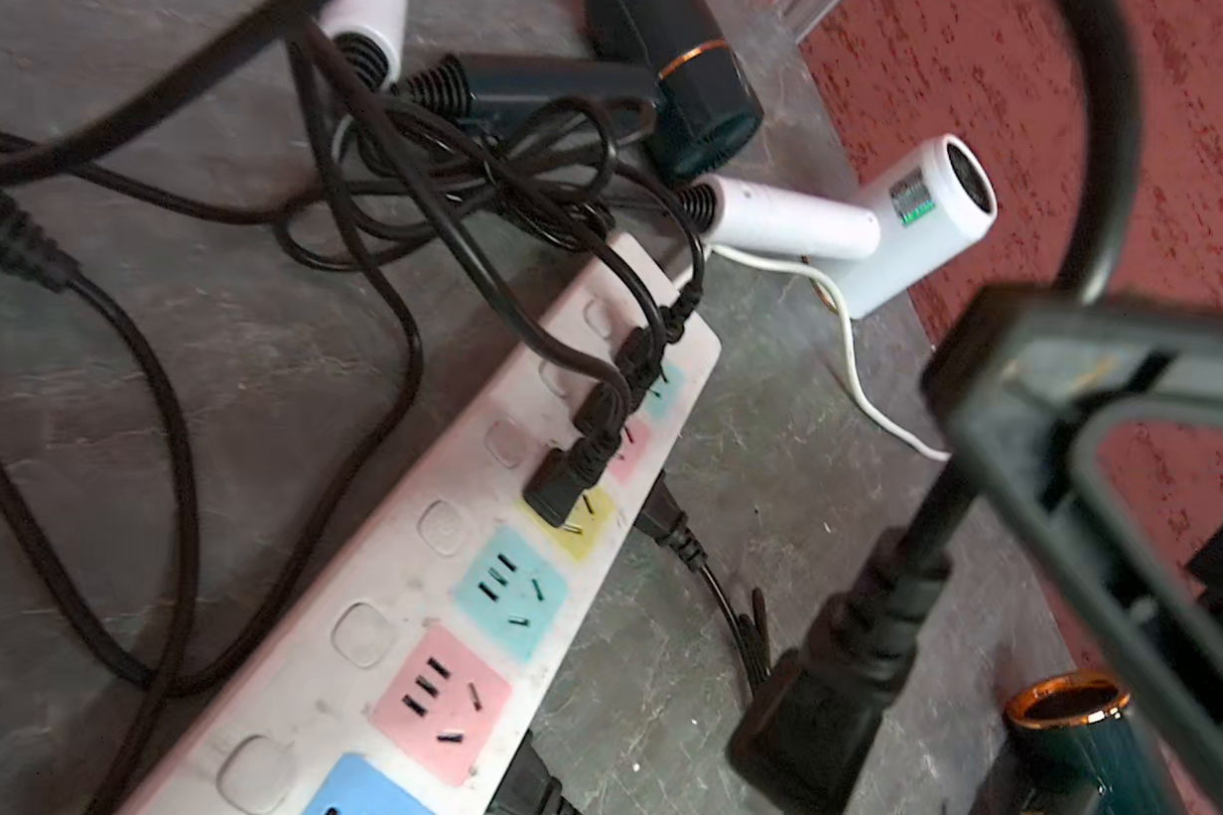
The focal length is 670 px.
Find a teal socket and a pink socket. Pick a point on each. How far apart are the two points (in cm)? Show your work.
Teal socket: pixel (507, 599), depth ≈ 22.6 cm
Pink socket: pixel (440, 703), depth ≈ 20.1 cm
Offset across the image ≈ 3.0 cm
Depth offset = 22.6 - 20.1 = 2.5 cm
Straight-line distance = sqrt(offset across the image^2 + depth offset^2) = sqrt(3.0^2 + 2.5^2) = 3.9 cm
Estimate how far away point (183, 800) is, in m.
0.156
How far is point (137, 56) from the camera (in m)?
0.240
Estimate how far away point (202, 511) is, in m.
0.205
